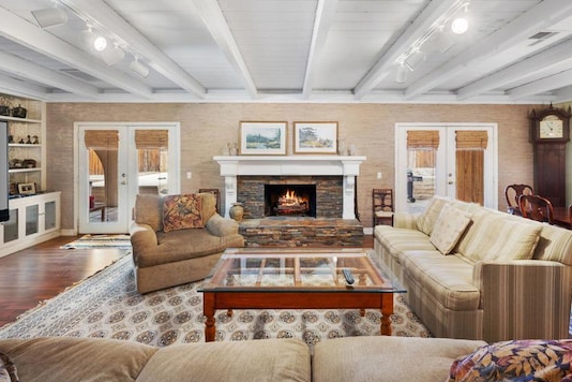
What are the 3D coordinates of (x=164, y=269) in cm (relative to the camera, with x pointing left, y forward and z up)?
(120, 351, -77)

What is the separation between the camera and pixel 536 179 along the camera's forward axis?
19.6 feet

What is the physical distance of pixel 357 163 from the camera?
19.1 feet

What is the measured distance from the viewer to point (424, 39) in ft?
10.0

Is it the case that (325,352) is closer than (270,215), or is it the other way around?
(325,352)

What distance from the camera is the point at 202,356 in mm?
1444

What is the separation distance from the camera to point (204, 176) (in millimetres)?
6158

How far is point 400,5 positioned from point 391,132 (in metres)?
3.61

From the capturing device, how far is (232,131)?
6069 mm

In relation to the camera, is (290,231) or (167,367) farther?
(290,231)

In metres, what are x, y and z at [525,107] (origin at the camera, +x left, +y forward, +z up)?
(-4.20, 5.96, 1.46)

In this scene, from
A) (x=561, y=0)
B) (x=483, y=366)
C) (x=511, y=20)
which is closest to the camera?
(x=483, y=366)

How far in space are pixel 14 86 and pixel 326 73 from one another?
4.52 m

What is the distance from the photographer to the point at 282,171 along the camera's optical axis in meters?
5.93

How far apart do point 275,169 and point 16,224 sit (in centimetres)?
388

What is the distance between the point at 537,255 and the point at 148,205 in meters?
3.79

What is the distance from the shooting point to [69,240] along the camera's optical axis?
579cm

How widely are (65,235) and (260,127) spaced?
3867 mm

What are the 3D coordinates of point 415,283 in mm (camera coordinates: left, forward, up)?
(-1077, 2907, -770)

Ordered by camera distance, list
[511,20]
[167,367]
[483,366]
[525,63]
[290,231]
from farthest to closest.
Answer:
[290,231], [525,63], [511,20], [167,367], [483,366]

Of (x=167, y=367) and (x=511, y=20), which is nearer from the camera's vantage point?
(x=167, y=367)

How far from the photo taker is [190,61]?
13.7ft

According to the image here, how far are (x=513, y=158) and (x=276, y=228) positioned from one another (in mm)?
4328
